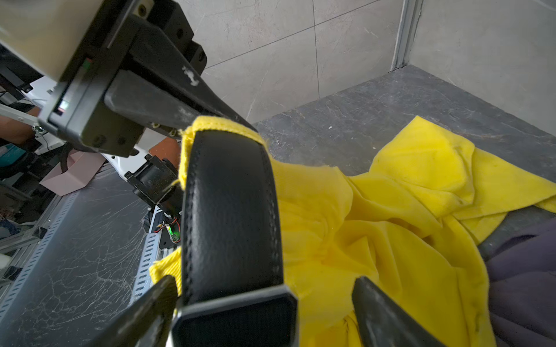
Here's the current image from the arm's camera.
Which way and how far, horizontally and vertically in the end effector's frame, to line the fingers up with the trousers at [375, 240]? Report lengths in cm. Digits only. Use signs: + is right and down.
[14.0, 10.0]
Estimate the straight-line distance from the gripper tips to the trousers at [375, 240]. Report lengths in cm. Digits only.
21.7
